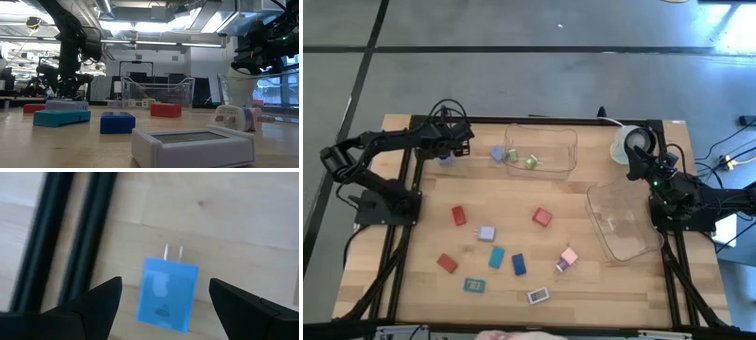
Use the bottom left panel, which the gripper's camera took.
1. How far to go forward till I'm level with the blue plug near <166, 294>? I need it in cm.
Approximately 1.3 centimetres
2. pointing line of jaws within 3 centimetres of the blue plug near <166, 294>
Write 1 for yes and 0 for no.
1
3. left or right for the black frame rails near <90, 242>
Left
